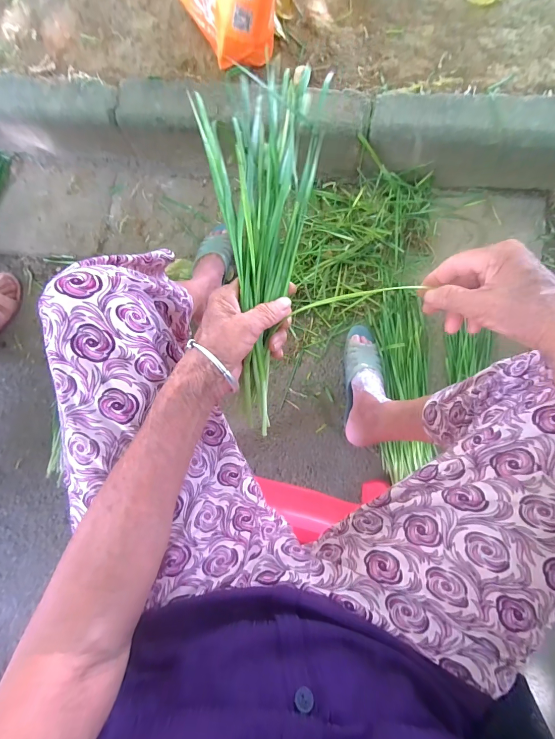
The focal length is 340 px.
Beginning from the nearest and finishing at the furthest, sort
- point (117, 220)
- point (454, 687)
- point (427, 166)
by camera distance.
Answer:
point (454, 687) < point (427, 166) < point (117, 220)

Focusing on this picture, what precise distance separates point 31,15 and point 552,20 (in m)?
1.09

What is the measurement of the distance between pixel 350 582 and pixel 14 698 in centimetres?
24.5

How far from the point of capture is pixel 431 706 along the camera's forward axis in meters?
0.24

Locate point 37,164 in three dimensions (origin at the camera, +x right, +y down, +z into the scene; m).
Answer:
(-0.567, -0.486, 0.795)

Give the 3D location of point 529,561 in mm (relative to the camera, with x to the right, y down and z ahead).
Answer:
(195, 149, 261)

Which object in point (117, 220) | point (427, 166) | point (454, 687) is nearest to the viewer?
point (454, 687)

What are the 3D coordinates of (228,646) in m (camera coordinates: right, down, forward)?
(-0.037, 0.208, 0.253)

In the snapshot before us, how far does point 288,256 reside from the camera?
32.1cm

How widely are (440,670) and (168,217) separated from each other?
868mm

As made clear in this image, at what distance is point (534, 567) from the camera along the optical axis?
260 millimetres

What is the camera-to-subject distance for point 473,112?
2.049 ft

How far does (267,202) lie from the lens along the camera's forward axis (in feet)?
1.02

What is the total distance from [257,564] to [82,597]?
0.479 ft

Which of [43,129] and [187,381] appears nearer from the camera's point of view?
[187,381]

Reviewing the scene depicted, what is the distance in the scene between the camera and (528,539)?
26.2 centimetres

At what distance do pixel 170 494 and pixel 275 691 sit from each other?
152 mm

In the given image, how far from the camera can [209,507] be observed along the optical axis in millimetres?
317

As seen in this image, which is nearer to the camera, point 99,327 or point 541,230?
point 99,327

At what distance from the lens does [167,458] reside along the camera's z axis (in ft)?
0.89

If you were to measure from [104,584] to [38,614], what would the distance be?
0.05 metres

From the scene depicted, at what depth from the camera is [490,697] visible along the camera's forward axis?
0.26m

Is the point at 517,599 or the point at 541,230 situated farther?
the point at 541,230
